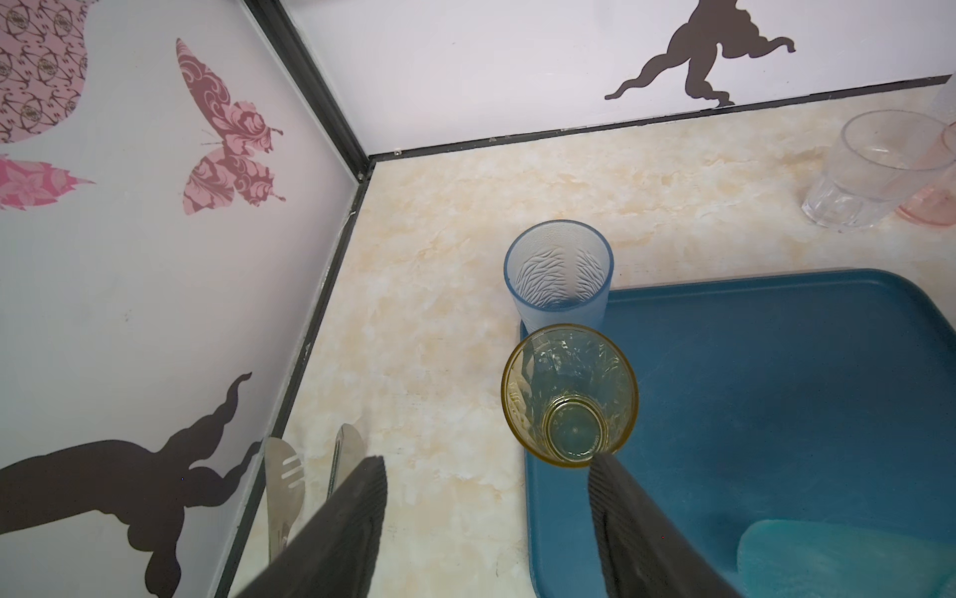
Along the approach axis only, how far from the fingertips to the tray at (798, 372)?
17.6 centimetres
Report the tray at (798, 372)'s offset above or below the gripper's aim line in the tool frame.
down: 11.9 centimetres
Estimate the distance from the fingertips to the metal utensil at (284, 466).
34.1 centimetres
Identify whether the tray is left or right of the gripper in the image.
right
